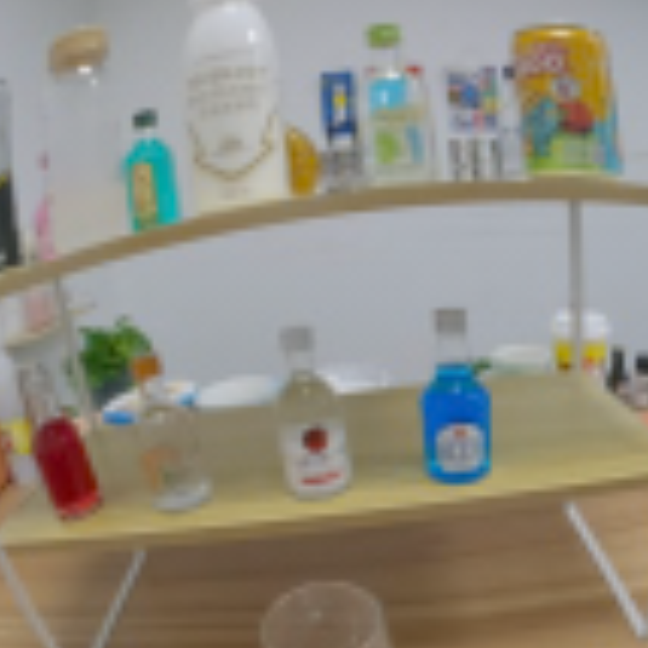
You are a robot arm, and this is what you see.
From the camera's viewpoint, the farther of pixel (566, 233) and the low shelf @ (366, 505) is pixel (566, 233).
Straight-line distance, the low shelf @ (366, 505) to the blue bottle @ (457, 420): 7.0 cm.
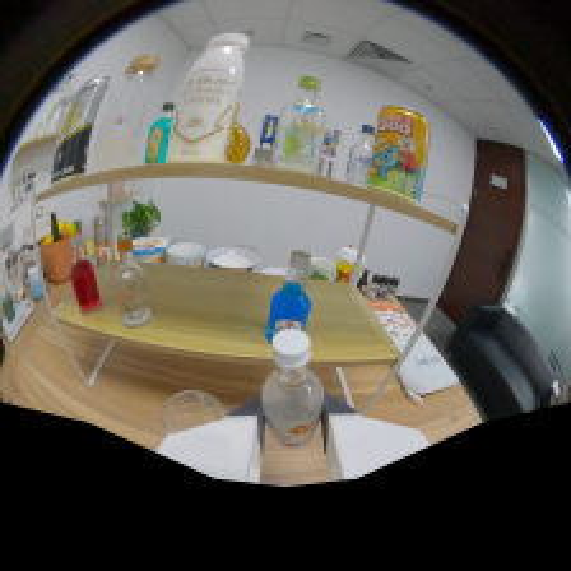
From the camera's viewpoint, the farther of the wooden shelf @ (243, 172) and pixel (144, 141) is pixel (144, 141).
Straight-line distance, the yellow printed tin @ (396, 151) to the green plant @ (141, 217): 144.6 cm.
